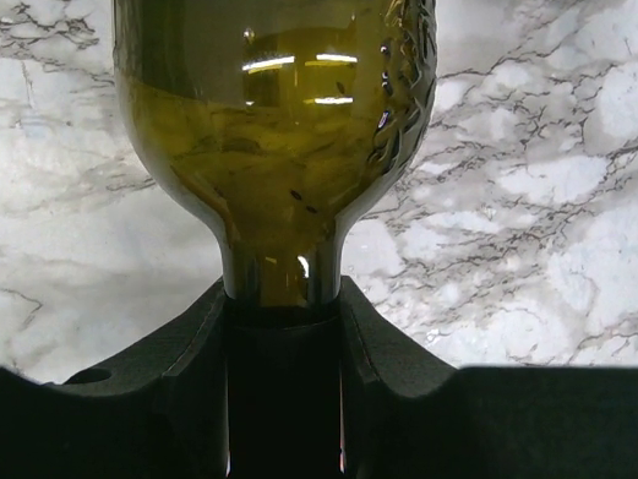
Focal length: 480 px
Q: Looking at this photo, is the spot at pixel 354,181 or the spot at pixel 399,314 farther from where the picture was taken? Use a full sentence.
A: Ranking the spot at pixel 354,181 and the spot at pixel 399,314 by depth, the farther comes out as the spot at pixel 399,314.
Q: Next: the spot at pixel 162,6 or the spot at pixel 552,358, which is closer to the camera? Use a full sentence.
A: Between the spot at pixel 162,6 and the spot at pixel 552,358, the one that comes first in depth is the spot at pixel 162,6.
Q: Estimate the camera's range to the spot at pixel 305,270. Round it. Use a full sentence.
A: The camera sees the spot at pixel 305,270 at a depth of 11 cm.
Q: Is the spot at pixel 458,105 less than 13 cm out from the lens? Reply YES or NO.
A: NO
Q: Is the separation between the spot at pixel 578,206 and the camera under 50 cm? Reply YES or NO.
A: YES
